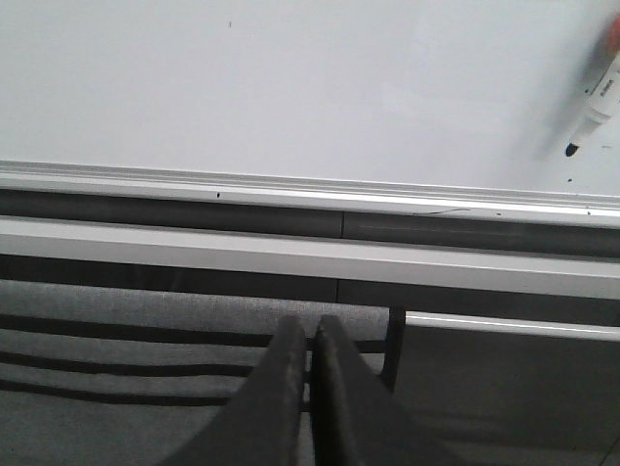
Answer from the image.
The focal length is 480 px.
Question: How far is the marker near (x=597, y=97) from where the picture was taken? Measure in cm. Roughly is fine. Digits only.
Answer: 23

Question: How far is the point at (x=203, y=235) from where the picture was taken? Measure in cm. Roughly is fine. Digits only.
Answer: 32

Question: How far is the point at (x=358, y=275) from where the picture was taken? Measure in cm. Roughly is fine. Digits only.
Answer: 32

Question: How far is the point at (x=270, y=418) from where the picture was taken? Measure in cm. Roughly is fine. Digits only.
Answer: 7

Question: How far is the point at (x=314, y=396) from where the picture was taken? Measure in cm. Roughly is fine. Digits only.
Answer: 10

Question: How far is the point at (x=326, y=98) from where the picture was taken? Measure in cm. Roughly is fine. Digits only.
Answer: 25

